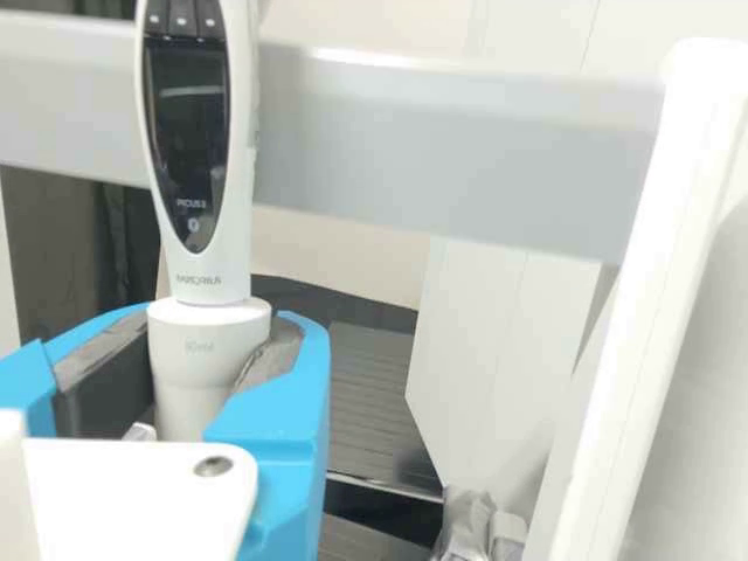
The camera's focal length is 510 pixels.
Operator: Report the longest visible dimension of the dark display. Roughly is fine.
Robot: 4 centimetres
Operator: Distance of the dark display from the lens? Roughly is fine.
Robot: 10 centimetres
